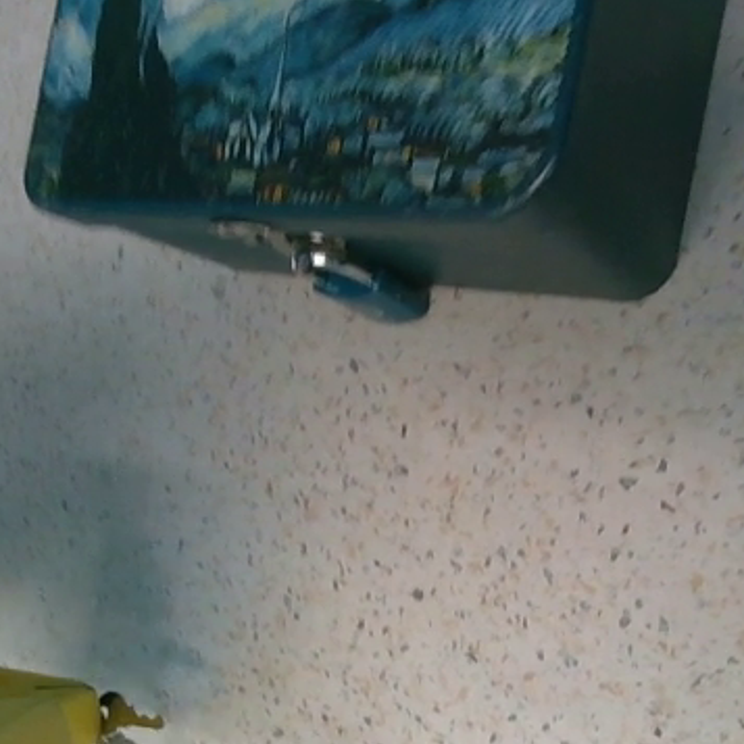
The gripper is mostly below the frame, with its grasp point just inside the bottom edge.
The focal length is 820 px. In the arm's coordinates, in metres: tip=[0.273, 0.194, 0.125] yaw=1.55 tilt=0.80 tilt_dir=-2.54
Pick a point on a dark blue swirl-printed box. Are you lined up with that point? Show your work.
Dark blue swirl-printed box: at (334, 73)
Where the gripper would land if lowered vertically: (726, 650)
Error right in the image ≈ -0.056 m
Error up in the image ≈ 0.123 m
Image right, in the arm's axes = (cos(yaw), sin(yaw)) = (cos(1.55), sin(1.55)) = (0.021, 1.000)
Image up, in the arm's axes = (-sin(yaw), cos(yaw)) = (-1.000, 0.021)
Move = error right × image right + error up × image up = -0.056 × (0.021, 1.000) + 0.123 × (-1.000, 0.021) = (-0.124, -0.053) m
Target = tip + move = (0.273, 0.194) + (-0.124, -0.053) = (0.149, 0.141) m
Length of the move = √((-0.124)² + (-0.053)²) = 0.135 m
Lined up (within 0.02 m)? 0.135 ≥ 0.02, so no
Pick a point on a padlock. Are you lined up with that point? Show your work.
Padlock: at (351, 282)
Where the gripper would land if lowered vertically: (726, 650)
Error right in the image ≈ -0.089 m
Error up in the image ≈ 0.097 m
Image right, in the arm's axes = (cos(yaw), sin(yaw)) = (cos(1.55), sin(1.55)) = (0.021, 1.000)
Image up, in the arm's axes = (-sin(yaw), cos(yaw)) = (-1.000, 0.021)
Move = error right × image right + error up × image up = -0.089 × (0.021, 1.000) + 0.097 × (-1.000, 0.021) = (-0.099, -0.087) m
Target = tip + move = (0.273, 0.194) + (-0.099, -0.087) = (0.174, 0.107) m
Length of the move = √((-0.099)² + (-0.087)²) = 0.132 m
Lined up (within 0.02 m)? 0.132 ≥ 0.02, so no
